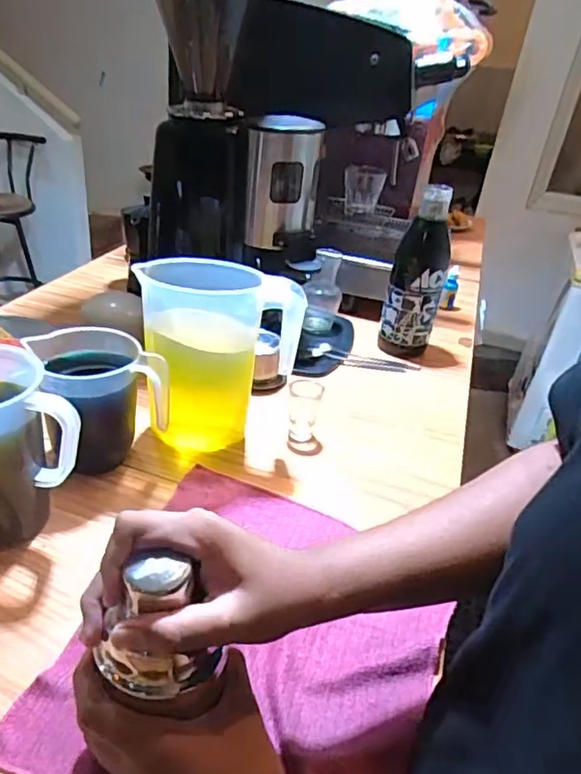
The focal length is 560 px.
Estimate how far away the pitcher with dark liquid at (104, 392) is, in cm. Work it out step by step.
Edge pixels: (56, 330), (113, 470)
Actual size ≈ 17.3 cm
Size in the image = √((113 − 56)² + (470 − 330)²) = 151 px
Depth = focal length × actual size / size in the image = 560 × 17.3 / 151 = 64.2 cm
